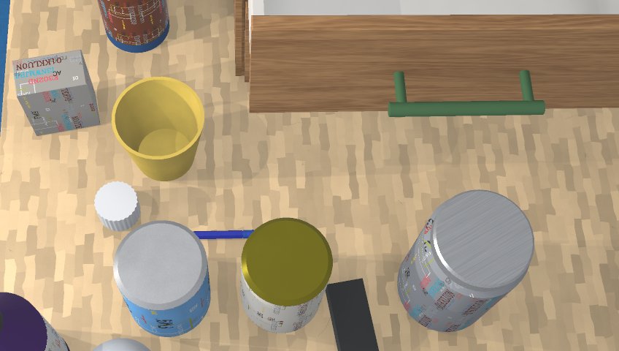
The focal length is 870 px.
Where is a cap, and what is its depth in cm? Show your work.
Position in the image: (117, 205)
Opposite edges: (110, 183), (124, 230)
Size in the image = sqrt((124 - 110)^2 + (230 - 183)^2) = 49 px
Physical size: about 4.5 cm
Distance from the camera = focal length * physical size / size in the image = 870 * 4.5 / 49 = 79.9 cm
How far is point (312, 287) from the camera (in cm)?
68.7
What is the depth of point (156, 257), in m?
0.686
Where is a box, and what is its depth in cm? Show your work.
Position in the image: (56, 92)
Opposite edges: (18, 99), (93, 86)
Size in the image = sqrt((93 - 18)^2 + (99 - 86)^2) = 76 px
Physical size: about 6.7 cm
Distance from the camera = focal length * physical size / size in the image = 870 * 6.7 / 76 = 76.7 cm
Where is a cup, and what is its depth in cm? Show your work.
Position in the image: (159, 126)
Opposite edges: (132, 84), (192, 164)
Size in the image = sqrt((192 - 132)^2 + (164 - 84)^2) = 100 px
Physical size: about 9.1 cm
Distance from the camera = focal length * physical size / size in the image = 870 * 9.1 / 100 = 79.2 cm
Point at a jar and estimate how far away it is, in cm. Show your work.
Position in the image: (465, 260)
Opposite edges: (426, 223), (501, 298)
Size in the image = sqrt((501 - 426)^2 + (298 - 223)^2) = 106 px
Physical size: about 8.2 cm
Distance from the camera = focal length * physical size / size in the image = 870 * 8.2 / 106 = 67.3 cm
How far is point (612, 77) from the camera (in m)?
0.679
